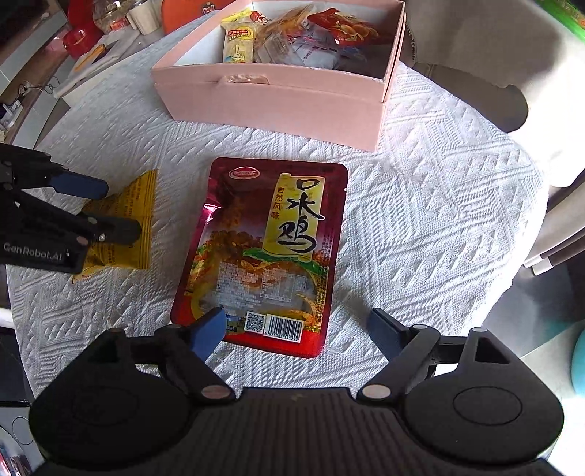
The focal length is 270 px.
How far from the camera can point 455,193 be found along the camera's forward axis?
17.6 centimetres

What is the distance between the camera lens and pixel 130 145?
0.23m

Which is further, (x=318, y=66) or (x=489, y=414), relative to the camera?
(x=318, y=66)

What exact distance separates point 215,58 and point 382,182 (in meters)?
0.23

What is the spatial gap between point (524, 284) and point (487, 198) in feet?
2.42

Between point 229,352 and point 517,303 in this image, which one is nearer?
point 229,352

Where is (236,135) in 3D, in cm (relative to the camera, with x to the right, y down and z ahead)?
(-5.2, -9.6, 21.5)

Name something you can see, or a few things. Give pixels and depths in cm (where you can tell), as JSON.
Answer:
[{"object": "pink box", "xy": [278, 99], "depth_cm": 17.3}, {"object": "beige seat", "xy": [482, 44]}, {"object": "red snack pouch", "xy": [267, 252], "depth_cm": 16.3}]

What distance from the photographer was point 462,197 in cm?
17.4

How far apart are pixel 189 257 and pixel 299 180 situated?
8.9 cm

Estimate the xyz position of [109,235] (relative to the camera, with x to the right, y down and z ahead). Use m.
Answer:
(-0.129, -0.008, 0.155)

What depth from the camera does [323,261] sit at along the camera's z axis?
160 mm

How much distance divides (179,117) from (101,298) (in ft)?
0.59

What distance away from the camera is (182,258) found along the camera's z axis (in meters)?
0.18

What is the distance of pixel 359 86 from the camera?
14.1 cm

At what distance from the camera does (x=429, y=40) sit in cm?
33.1

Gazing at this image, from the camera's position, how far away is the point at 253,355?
0.507ft
